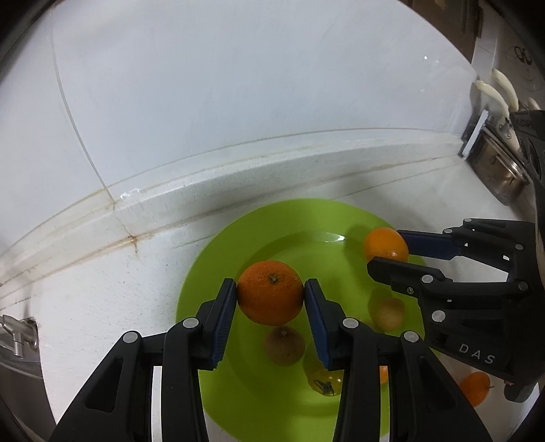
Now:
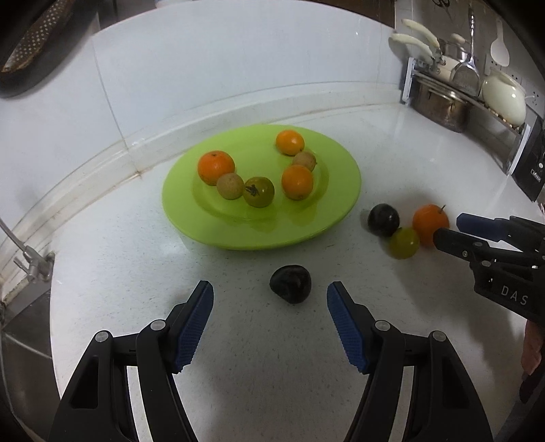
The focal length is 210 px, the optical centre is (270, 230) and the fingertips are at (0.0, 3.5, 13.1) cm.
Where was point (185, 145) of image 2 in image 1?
[201, 209]
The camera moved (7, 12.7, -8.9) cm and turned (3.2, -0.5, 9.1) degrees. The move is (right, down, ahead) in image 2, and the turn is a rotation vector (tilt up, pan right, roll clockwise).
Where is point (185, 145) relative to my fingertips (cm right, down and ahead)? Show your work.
Match in image 1: (201, 209)
Lens distortion: too large to triangulate
Estimated depth: about 28.2 cm
Right of the camera: about -12.9 cm
Down from the camera: about -13.0 cm
From the fingertips = (right, down, depth) - fingertips = (-12.9, -13.0, 28.2) - (0.0, 3.5, 13.1) = (-12.9, -16.5, 15.1) cm
Between the fingers? no
